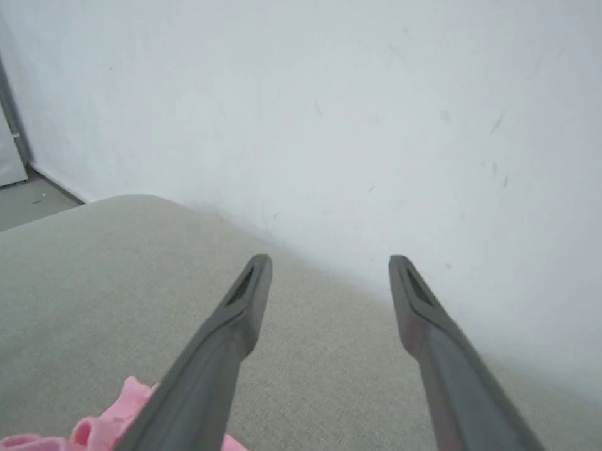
Depth-wise, of the surface at [491, 36] and the surface at [261, 270], the nearer is the surface at [261, 270].
A straight line from the surface at [261, 270] to the surface at [255, 429] would be 235 mm long.
Relative to the camera, the surface at [255, 429] sits at a depth of 270 mm.
The surface at [560, 120] has a depth from the camera of 304 mm.
In the comparison between the surface at [215, 378] and the surface at [6, 351], the closer to the camera is the surface at [215, 378].
The estimated depth of the surface at [579, 320] from the camera is 383 mm.
The vector from the surface at [491, 36] to the surface at [579, 320] has a length of 387 mm.
